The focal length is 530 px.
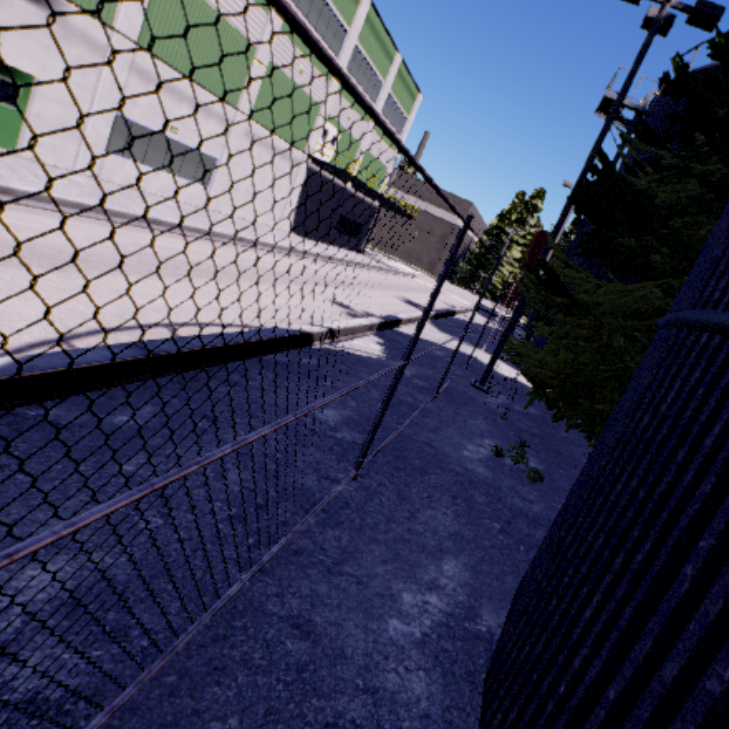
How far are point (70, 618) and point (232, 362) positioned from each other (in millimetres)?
5819

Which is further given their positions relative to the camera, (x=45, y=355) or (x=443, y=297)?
(x=443, y=297)

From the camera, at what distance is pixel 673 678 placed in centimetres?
168

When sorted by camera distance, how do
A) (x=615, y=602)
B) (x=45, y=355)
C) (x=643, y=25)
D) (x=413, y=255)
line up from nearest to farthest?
(x=615, y=602)
(x=45, y=355)
(x=643, y=25)
(x=413, y=255)

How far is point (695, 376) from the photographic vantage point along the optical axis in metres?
2.55

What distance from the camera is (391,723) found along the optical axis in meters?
3.21

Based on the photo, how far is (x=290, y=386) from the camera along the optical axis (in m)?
8.82

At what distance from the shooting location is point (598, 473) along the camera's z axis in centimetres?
341

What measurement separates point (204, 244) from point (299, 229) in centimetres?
2134

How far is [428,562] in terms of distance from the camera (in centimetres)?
503

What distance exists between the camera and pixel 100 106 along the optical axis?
20.3 metres

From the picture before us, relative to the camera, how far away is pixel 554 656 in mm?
2673

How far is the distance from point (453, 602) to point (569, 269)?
11320 millimetres

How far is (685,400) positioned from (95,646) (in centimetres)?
341

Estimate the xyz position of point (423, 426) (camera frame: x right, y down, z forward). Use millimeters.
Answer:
(1035, 1052, 8875)

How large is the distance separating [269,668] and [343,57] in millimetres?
36424

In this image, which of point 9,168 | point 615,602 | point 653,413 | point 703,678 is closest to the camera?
point 703,678

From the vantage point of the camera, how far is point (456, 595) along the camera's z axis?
4692mm

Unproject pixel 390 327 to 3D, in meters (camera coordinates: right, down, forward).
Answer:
(0.96, -1.25, 17.89)

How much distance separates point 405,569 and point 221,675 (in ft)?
6.68

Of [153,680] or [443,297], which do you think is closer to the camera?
[153,680]

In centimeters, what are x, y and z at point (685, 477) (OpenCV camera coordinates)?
(139, 49, 214)

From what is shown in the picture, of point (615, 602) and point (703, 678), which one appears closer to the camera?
point (703, 678)
